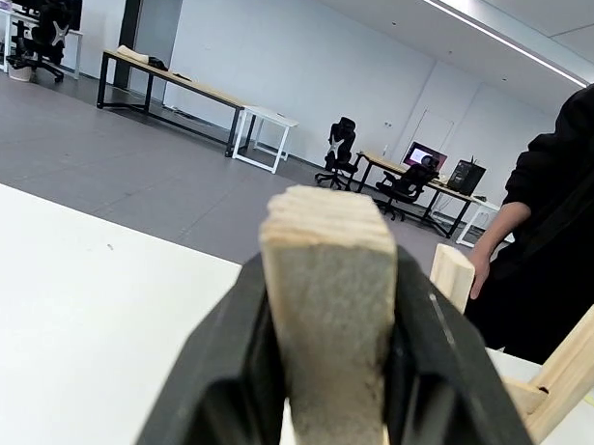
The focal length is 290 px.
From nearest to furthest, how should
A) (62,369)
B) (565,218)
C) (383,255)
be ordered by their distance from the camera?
1. (383,255)
2. (62,369)
3. (565,218)

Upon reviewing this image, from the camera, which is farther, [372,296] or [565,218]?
[565,218]

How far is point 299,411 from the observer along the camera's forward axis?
6.9 cm

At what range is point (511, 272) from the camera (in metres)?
0.732

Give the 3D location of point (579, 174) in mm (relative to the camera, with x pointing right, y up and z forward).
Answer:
(678, 117, 661)

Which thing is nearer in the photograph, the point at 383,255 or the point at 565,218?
the point at 383,255

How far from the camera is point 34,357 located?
0.292 metres

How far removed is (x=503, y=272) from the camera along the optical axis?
0.748 metres

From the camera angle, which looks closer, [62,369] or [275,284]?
[275,284]

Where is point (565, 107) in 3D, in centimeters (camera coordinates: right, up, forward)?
(69.7, 30.0, 72.2)

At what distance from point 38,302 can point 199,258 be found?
8.32 inches

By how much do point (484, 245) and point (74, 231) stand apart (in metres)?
0.919

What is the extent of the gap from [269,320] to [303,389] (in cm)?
2.0

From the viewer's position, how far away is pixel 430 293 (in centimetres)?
6.0

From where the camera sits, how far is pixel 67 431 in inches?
9.68

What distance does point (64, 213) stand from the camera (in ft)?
1.656

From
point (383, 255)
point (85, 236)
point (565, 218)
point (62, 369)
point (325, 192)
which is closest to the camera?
point (383, 255)

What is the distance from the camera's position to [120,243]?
48.5 centimetres

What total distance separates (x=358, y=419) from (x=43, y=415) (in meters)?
0.315

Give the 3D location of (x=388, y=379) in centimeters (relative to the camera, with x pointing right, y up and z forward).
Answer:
(2.0, -3.4, 6.1)

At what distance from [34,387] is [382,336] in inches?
13.77

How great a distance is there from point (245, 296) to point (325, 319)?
1.8 centimetres

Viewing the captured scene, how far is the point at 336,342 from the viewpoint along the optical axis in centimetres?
6.1
